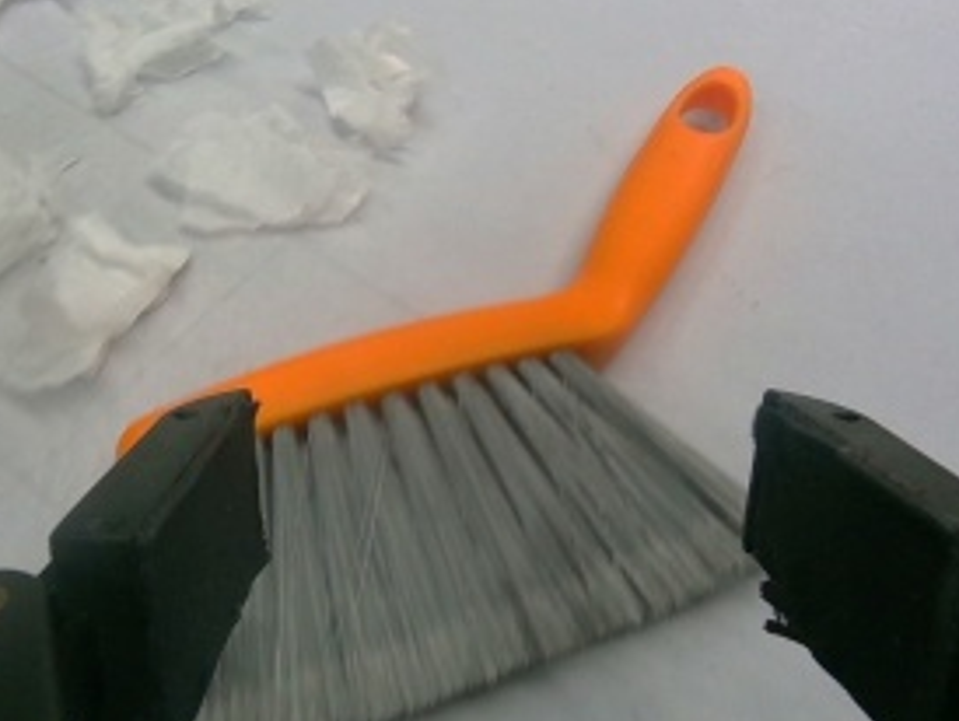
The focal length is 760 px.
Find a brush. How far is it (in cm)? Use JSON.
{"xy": [502, 519], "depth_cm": 15.7}
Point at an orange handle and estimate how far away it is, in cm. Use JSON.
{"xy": [579, 320], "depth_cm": 17.6}
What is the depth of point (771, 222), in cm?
21.1
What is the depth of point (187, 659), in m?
0.075
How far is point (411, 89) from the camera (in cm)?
22.9
